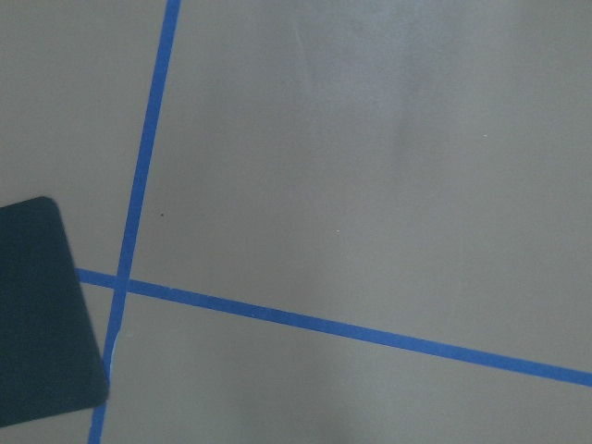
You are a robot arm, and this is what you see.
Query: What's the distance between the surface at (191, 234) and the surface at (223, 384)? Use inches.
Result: roughly 4.5 in
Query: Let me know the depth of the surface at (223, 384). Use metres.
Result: roughly 0.320 m
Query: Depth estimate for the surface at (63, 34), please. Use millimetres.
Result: roughly 309 mm
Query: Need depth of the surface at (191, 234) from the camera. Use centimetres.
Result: roughly 31.4 cm
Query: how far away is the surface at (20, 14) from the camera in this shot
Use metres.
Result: roughly 0.310 m
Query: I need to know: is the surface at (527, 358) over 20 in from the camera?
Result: nope
